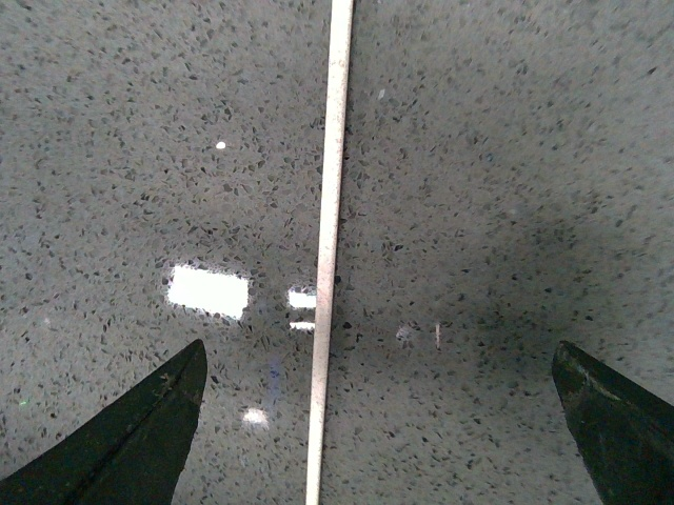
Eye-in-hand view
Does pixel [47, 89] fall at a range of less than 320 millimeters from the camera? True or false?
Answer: true
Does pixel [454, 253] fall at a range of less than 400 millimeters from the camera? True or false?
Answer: true
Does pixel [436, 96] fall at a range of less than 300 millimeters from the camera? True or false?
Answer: true
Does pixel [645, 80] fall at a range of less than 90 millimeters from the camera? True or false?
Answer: false
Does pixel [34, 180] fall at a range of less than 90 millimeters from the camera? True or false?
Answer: false
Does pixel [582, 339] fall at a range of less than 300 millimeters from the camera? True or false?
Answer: true
